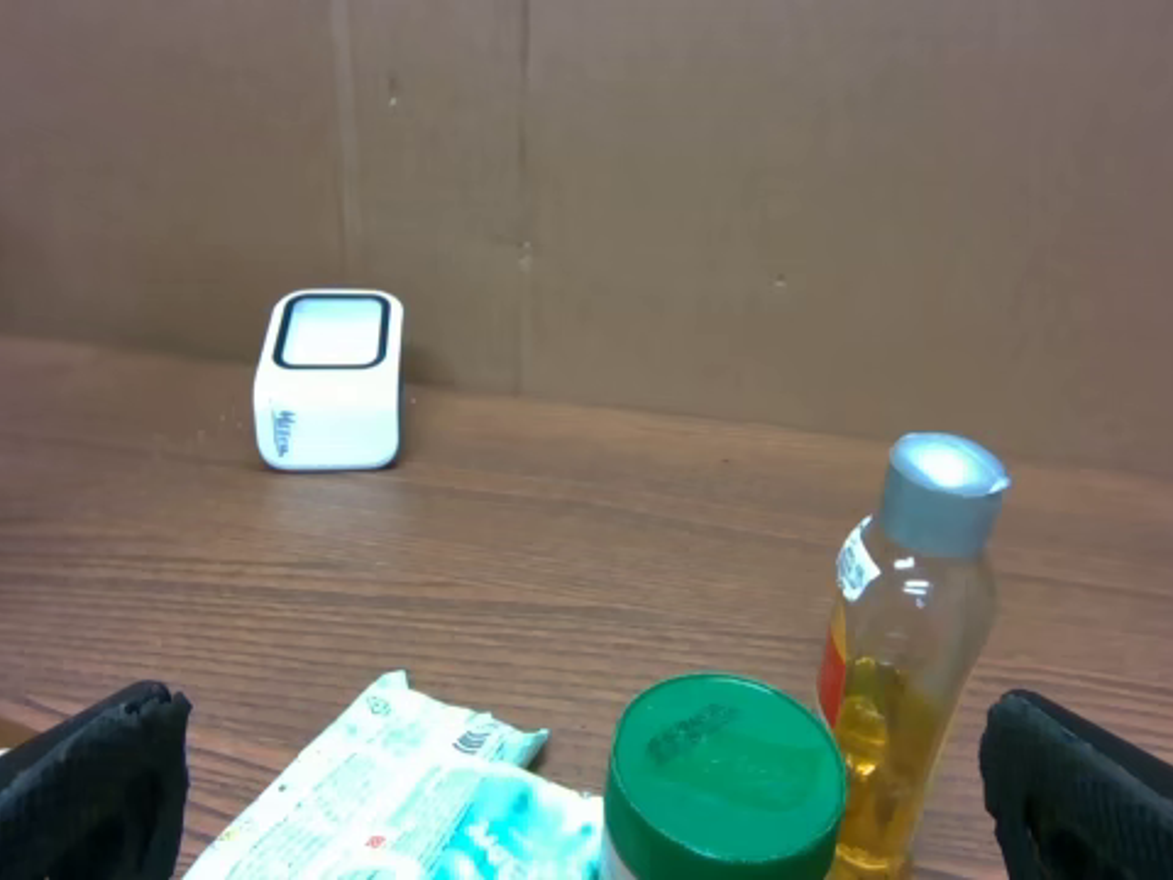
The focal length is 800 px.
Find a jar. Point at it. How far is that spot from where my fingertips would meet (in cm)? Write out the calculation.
Where the fingertips would meet: at (602, 728), depth ~ 9.5 cm
Jar: at (727, 781), depth ~ 20.7 cm
Ahead = object depth - fingertip depth = 20.7 - 9.5 = 11.2 cm
Right of the fingertips ~ 3.2 cm
Down from the fingertips ~ 5.5 cm
Total distance = sqrt(ahead**2 + right**2 + down**2) = sqrt(11.2**2 + 3.2**2 + 5.5**2) = 12.9 cm
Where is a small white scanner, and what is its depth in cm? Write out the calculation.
Position in the image: (333, 380)
Edges: (255, 381), (401, 381)
Apparent size = 401 - 255 = 146 px
Actual size ~ 9.1 cm
Depth = focal length * actual size / apparent size = 800 * 9.1 / 146 = 49.9 cm
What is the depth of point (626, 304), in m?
0.604
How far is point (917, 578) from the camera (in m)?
0.217
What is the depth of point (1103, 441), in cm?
57.9
